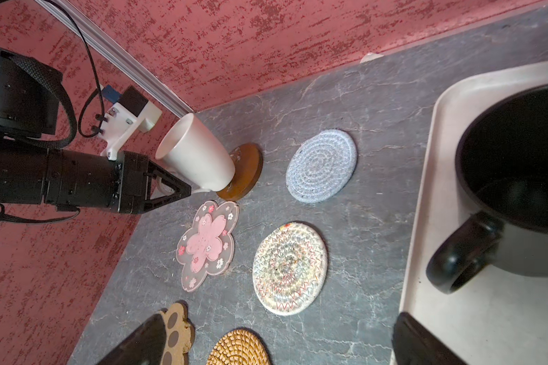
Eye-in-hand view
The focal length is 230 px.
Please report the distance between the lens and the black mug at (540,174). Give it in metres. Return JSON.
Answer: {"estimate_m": 0.176}
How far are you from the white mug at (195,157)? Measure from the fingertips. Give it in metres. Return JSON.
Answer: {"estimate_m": 0.280}
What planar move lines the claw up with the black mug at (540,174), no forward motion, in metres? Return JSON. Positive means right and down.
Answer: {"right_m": 0.203, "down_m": -0.021}
